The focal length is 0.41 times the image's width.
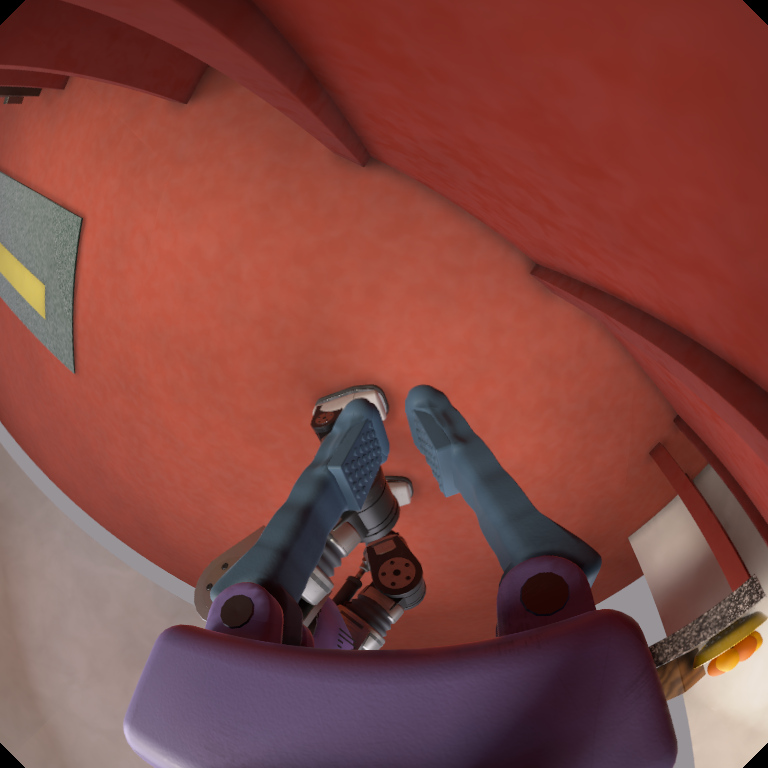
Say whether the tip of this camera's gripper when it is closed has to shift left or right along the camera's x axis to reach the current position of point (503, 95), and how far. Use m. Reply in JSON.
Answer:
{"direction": "right", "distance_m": 0.057}

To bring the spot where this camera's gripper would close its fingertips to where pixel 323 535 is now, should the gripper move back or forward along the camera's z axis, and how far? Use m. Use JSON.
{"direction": "back", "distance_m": 0.044}

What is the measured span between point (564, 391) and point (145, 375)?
134.5 cm

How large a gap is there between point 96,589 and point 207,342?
320.4 centimetres

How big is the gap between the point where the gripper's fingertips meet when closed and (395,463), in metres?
0.849

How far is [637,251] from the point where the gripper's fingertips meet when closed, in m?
0.224

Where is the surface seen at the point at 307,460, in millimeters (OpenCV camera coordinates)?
(-247, 247, 982)

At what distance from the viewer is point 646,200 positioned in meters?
0.107

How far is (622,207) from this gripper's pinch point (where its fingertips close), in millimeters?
190

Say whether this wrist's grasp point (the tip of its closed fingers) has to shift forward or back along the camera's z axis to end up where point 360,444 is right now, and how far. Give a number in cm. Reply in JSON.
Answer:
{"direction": "back", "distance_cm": 2.2}

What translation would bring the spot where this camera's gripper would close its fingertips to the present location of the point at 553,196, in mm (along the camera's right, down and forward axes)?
(136, -173, 72)

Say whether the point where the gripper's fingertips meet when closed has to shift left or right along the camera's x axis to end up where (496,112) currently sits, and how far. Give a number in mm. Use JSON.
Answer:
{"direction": "right", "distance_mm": 62}

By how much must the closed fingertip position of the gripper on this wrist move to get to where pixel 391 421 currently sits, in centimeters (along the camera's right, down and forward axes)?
(1.5, 8.9, 74.2)

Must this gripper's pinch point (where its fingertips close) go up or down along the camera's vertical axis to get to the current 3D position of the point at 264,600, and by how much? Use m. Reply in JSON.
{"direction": "down", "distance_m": 0.032}

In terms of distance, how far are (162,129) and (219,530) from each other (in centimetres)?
163.1

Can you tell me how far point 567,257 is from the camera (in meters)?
0.369

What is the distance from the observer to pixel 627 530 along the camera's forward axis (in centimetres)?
108.2

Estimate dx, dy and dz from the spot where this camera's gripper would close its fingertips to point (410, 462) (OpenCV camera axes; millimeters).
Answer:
(75, 224, 810)

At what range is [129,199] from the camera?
1.986 feet

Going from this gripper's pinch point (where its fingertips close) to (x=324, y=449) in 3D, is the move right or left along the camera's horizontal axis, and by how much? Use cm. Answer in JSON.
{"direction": "left", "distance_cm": 2.7}
